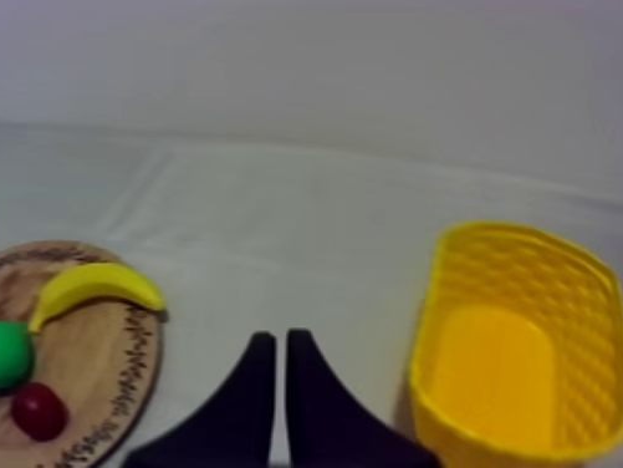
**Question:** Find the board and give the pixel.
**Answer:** (105, 398)

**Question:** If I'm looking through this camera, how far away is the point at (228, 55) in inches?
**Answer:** Around 23.6 inches.

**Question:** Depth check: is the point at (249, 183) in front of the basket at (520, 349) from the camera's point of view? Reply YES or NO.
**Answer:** NO

